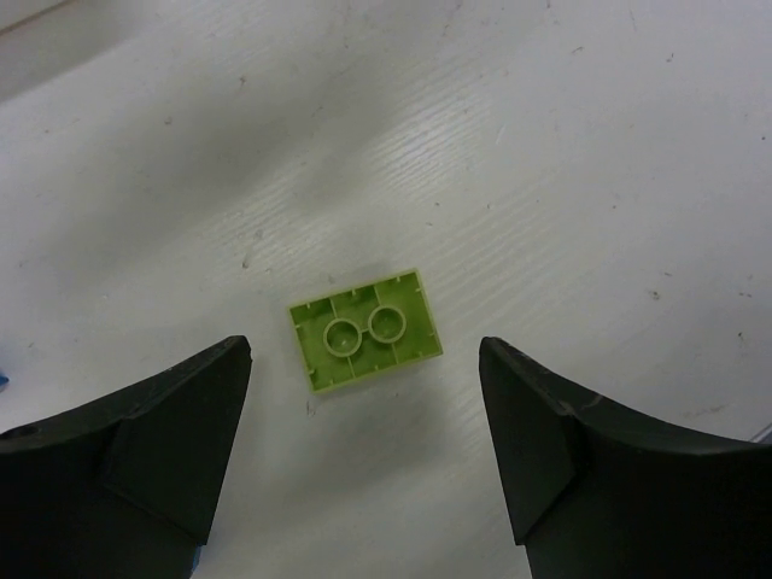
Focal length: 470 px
How much distance separates the camera from the lime green lego? Use mm. Use a full sentence.
The distance between the lens and the lime green lego is 180 mm.
